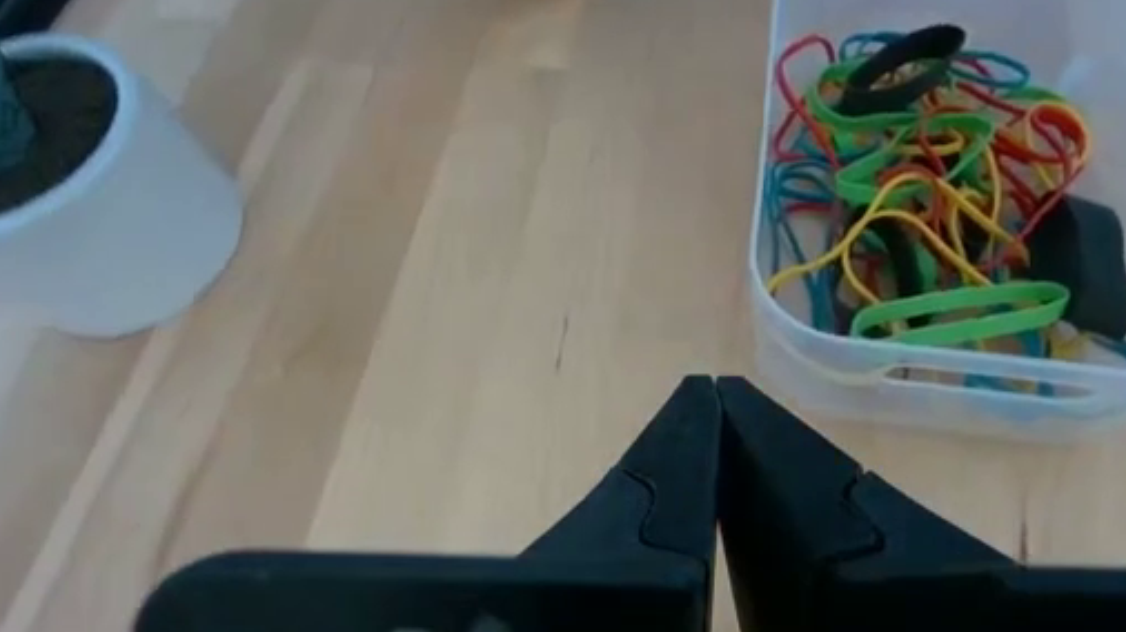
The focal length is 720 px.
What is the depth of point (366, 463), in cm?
25.8
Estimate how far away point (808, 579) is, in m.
0.062
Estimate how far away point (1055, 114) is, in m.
0.293
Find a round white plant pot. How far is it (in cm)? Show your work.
Pixel: (110, 252)
Edge pixels: (34, 309), (150, 86)
Size in the image = sqrt((150 - 34)^2 + (309 - 86)^2) = 251 px
Real size: about 9.3 cm
Depth = focal length * real size / size in the image = 720 * 9.3 / 251 = 26.7 cm
